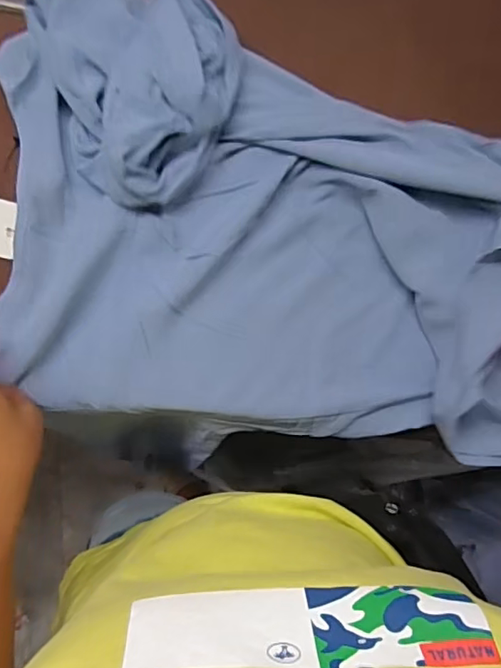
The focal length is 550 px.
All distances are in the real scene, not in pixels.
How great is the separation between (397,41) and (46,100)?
32.8 cm

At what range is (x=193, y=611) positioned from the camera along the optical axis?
0.209 meters

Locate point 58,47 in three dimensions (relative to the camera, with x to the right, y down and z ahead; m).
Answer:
(-0.149, -0.215, 0.480)

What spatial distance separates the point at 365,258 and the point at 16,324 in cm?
30.5

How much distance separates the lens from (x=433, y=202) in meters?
0.495

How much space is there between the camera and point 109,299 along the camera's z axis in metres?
0.477

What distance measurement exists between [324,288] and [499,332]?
15.4cm

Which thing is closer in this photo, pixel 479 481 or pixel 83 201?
pixel 83 201

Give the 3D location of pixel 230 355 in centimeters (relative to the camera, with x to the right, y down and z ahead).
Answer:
(-1.8, 2.3, 49.6)

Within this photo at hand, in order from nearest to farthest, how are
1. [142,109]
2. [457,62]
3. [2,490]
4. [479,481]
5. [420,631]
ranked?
[420,631]
[2,490]
[142,109]
[457,62]
[479,481]

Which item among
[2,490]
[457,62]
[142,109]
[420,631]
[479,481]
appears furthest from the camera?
[479,481]

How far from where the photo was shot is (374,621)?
0.700 feet

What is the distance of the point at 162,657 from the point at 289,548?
0.151 meters

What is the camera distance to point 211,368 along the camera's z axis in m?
0.494

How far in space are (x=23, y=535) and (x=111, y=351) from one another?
0.973 m

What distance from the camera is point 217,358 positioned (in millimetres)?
495

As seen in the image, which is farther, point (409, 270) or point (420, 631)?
point (409, 270)

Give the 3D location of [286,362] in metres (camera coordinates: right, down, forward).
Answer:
(0.032, 0.029, 0.497)

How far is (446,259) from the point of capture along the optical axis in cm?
48.3

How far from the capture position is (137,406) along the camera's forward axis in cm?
48.0

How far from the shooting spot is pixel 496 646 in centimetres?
20.5

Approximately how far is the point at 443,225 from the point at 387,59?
197mm
